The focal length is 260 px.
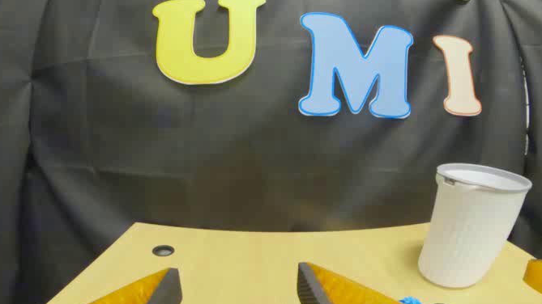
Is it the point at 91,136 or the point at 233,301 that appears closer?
the point at 233,301

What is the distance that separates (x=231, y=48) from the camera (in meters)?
0.61

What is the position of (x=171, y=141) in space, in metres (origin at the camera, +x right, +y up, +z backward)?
(-0.256, 0.030, -0.633)

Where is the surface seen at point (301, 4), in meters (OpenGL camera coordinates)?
(0.100, 0.458, -0.604)

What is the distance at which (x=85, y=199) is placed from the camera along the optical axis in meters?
0.63

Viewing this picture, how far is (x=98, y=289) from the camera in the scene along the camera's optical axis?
0.34 m

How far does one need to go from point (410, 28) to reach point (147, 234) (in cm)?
100.0

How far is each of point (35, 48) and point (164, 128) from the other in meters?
0.62

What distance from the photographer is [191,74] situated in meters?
0.61

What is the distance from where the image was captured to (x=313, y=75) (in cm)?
63.0

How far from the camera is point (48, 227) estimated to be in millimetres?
603

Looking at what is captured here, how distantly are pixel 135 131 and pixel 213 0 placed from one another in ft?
1.54

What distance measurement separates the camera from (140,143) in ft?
2.06

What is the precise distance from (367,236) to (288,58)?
606 mm

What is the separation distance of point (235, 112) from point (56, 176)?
61.5 cm

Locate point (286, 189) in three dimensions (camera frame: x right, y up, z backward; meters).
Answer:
(0.042, -0.113, -0.678)

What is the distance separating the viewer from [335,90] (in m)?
0.64

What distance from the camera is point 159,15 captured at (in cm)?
58.1

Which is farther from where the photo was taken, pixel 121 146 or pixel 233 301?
pixel 121 146

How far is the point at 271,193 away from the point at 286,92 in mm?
300
